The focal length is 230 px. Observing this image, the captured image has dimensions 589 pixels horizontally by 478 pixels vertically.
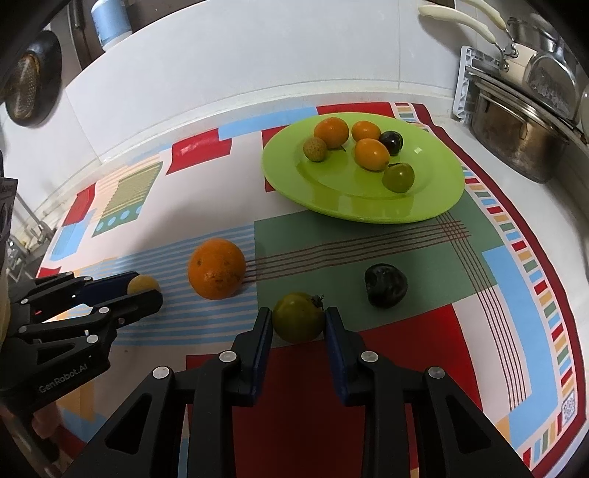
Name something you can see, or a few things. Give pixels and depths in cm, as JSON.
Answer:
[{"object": "green tomato-like fruit", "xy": [297, 321], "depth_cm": 10.3}, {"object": "large orange", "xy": [216, 268], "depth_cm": 13.0}, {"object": "dark fruit", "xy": [385, 285], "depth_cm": 12.2}, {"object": "green plate", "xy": [331, 194], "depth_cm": 18.5}, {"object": "colourful patterned cloth", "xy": [429, 340], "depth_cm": 11.8}]

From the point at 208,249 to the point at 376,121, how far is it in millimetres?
273

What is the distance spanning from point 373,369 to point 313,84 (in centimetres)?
37.3

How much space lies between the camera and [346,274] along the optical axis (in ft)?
0.50

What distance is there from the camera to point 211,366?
6.7cm

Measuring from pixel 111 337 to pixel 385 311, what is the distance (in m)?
0.17

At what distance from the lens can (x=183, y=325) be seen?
0.14 metres

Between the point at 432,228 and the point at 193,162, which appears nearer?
the point at 432,228

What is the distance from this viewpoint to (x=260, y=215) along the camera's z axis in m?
0.20

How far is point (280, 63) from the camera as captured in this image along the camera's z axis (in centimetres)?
25.0

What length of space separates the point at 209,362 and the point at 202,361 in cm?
7.4

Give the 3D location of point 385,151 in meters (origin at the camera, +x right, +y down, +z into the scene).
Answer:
(0.083, -0.097, 0.189)

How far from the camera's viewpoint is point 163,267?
17.7cm

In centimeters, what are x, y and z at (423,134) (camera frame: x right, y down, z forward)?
(15.9, -15.1, 22.8)

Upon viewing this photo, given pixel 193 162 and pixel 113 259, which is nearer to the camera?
pixel 113 259

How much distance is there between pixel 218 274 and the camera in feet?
0.43

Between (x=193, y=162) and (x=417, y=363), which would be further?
(x=193, y=162)

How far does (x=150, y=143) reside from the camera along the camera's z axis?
29.6 centimetres
